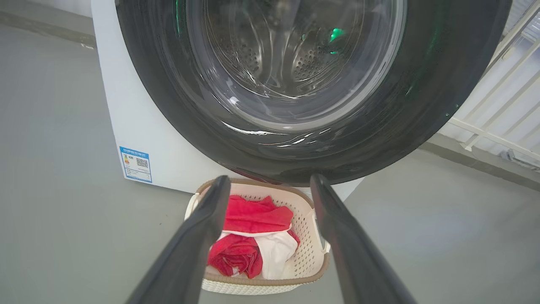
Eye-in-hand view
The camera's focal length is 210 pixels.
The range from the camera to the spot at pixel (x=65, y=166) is 541 millimeters.
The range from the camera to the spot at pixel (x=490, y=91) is 1143 millimeters.
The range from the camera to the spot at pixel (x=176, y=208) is 548 millimeters.
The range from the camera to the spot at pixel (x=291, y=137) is 396 millimeters.
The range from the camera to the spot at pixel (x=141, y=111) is 416 millimeters.
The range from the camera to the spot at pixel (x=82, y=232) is 439 millimeters.
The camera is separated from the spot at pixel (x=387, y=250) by 629 millimeters.
